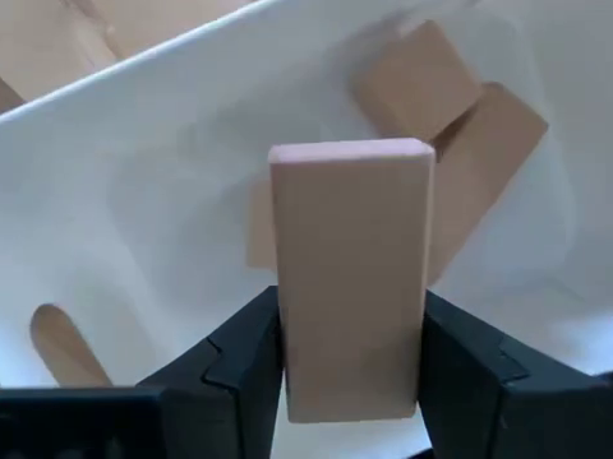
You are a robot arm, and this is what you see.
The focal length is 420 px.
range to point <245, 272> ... 0.179 m
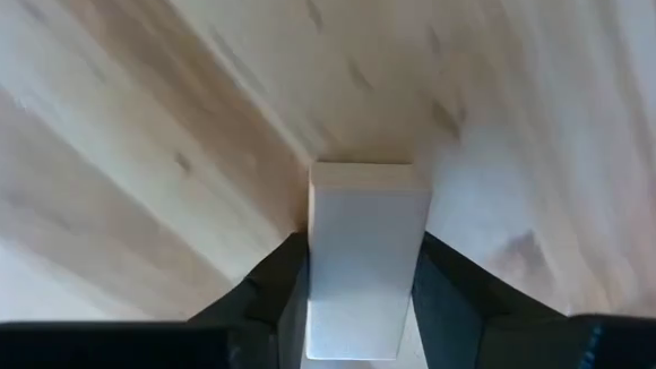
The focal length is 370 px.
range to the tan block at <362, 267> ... 0.097 m
